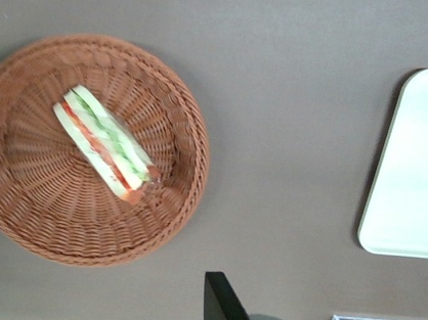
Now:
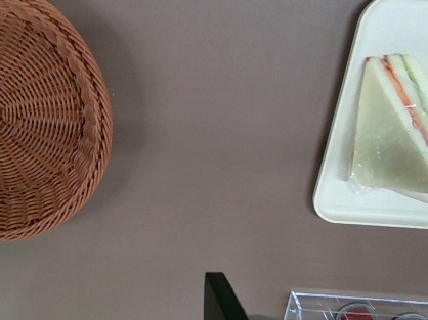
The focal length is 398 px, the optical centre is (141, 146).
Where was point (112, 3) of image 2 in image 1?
[206, 67]
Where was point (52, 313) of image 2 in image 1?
out of view
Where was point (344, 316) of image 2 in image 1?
out of view
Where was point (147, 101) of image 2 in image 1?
[227, 148]
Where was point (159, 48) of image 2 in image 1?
[241, 105]
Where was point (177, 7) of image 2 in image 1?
[259, 73]
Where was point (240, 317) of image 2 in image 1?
on the gripper
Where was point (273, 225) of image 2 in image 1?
[322, 255]
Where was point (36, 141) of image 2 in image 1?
hidden
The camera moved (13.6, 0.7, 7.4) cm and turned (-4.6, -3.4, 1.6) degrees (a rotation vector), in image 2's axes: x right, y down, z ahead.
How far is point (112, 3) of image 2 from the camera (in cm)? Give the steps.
Same point in image 1: (206, 67)
Lens distortion: small
Corrected for the turn = (206, 67) rotated by (4.6, 3.4, -1.6) degrees = (229, 30)
Parallax in x = 229 - 112 = 117 px
Pixels from centre = 229 - 141 = 88 px
Depth = (focal length * move right - pixels from centre * move ahead) / parallax = (398 * 13.6 - 88 * 7.4) / 117 = (5412.8 - 651.2) / 117 = 4761.6 / 117 = 40.7 cm
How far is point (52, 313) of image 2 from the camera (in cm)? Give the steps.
Same point in image 1: out of view, so can't triangulate
Estimated depth ~ 57.3 cm
